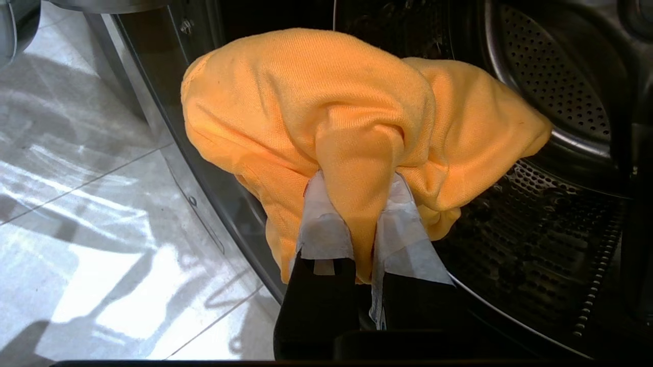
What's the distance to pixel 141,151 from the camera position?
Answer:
The z-distance from the camera to pixel 141,151 is 639 mm.
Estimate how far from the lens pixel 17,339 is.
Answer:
The range from the camera to pixel 17,339 is 495 mm.
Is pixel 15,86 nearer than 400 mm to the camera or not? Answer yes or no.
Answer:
no
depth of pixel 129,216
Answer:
Seen from the camera, pixel 129,216 lies at a depth of 596 mm.
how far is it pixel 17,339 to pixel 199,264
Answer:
The distance separating pixel 17,339 and pixel 199,264 is roughly 272 mm.
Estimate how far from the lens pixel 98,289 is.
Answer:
Pixel 98,289 has a depth from the camera of 546 mm.
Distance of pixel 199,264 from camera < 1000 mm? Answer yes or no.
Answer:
yes
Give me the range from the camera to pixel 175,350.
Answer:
In camera coordinates, pixel 175,350 has a depth of 553 mm.
